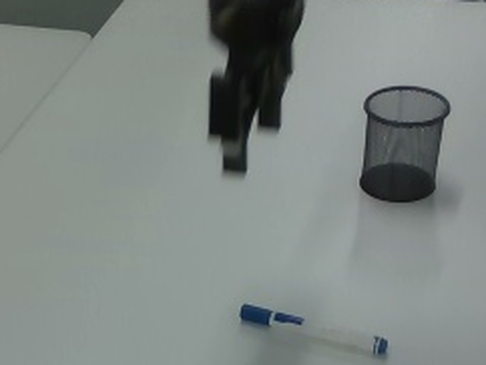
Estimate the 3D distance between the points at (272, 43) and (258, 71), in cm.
3.3
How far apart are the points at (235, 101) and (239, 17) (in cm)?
6.9
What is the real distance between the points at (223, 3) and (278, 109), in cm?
15.3
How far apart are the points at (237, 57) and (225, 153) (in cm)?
8.4
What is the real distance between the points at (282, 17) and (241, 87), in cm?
6.6
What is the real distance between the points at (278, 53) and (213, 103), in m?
0.086
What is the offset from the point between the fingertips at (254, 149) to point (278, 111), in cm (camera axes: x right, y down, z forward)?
2.5, -3.8, 1.7
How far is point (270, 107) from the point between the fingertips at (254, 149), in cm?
4.9
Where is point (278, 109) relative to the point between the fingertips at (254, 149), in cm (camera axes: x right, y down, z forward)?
2.5, -3.9, 1.6
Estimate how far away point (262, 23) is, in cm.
100.7
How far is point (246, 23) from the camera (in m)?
1.009
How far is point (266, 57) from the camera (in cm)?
105.7
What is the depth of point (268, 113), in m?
1.138
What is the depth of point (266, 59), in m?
1.058
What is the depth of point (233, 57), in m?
1.030
